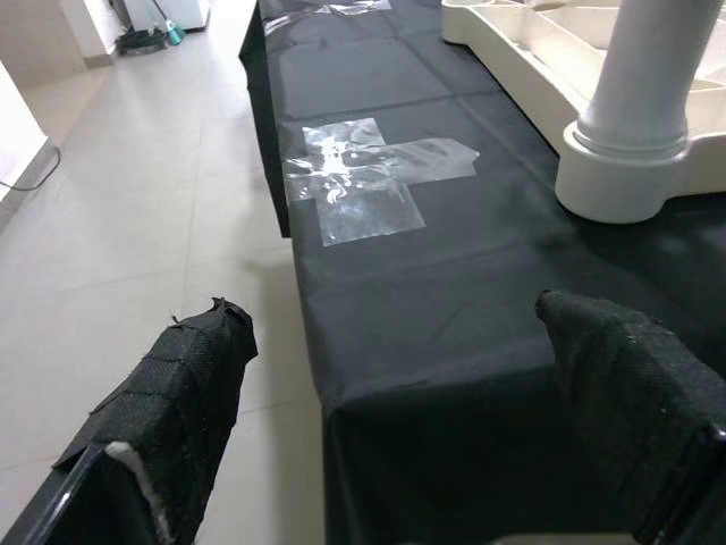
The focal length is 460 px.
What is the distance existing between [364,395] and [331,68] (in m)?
0.388

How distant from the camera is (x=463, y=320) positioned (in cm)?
20.7

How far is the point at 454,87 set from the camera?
41.0 cm

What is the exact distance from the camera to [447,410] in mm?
185

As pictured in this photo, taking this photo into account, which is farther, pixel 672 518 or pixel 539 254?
pixel 539 254

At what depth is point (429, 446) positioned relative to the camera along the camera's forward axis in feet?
0.622

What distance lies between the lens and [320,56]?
504mm

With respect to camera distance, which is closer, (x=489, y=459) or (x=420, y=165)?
(x=489, y=459)

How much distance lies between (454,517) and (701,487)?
174 mm

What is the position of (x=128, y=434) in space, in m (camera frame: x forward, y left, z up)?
(0.060, 0.031, -0.021)

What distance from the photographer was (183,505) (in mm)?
71

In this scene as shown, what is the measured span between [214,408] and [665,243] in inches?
9.41

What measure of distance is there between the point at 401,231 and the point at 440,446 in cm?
11.6

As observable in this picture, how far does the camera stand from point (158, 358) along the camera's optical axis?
0.245 ft

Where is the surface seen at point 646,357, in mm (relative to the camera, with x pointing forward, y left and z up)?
(72, -42, -13)

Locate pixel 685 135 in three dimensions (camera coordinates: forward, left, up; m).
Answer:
(0.223, -0.150, 0.067)

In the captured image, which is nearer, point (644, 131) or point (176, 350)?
point (176, 350)

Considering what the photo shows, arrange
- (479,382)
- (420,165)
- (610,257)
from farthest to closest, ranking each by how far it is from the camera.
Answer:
(420,165)
(610,257)
(479,382)

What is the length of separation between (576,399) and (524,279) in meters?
0.142

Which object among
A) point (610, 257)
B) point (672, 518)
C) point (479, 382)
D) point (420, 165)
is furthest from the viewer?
point (420, 165)

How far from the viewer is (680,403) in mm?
63

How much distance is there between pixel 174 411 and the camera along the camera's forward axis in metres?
0.067

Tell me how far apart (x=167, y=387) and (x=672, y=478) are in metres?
0.072
